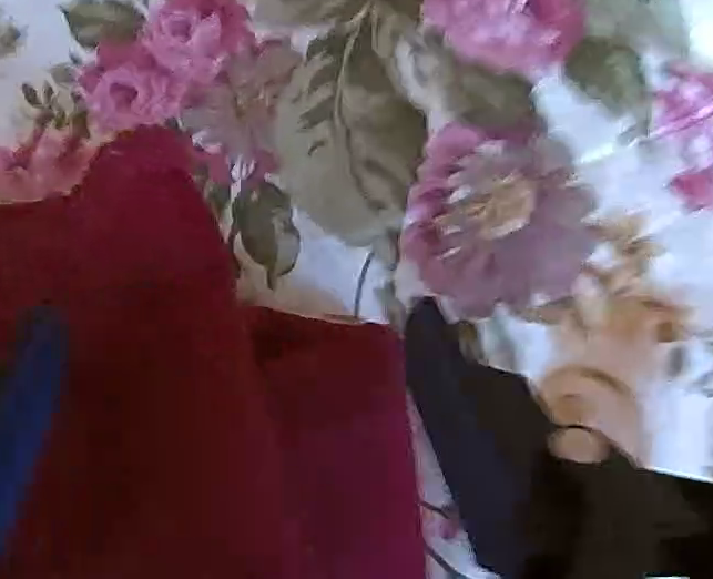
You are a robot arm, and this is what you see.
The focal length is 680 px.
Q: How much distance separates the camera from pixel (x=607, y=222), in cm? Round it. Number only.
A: 18
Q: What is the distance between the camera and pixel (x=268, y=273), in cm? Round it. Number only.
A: 16
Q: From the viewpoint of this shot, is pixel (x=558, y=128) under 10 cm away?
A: Nope
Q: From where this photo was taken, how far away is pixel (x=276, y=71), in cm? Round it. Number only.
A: 19
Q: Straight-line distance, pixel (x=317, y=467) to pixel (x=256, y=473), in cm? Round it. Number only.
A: 1
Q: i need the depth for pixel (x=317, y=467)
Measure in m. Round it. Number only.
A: 0.12
